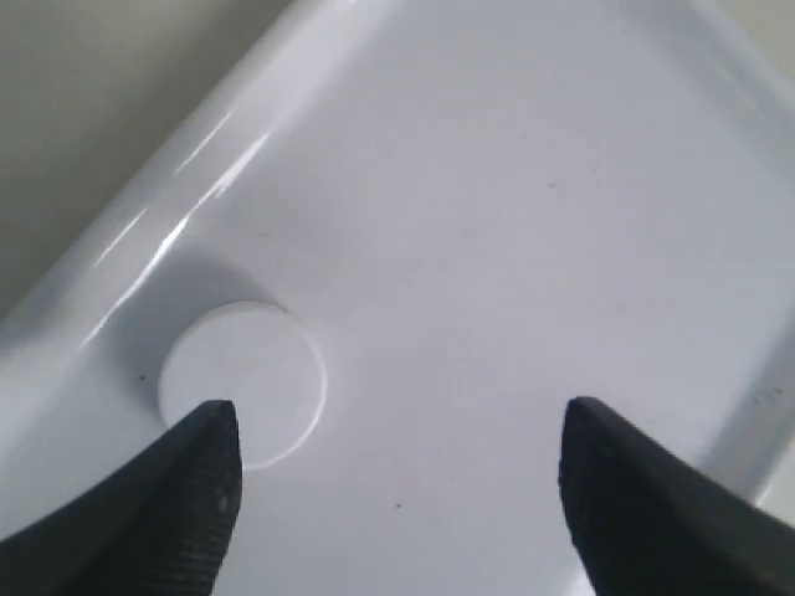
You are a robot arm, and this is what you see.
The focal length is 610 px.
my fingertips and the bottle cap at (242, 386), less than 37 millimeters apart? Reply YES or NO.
NO
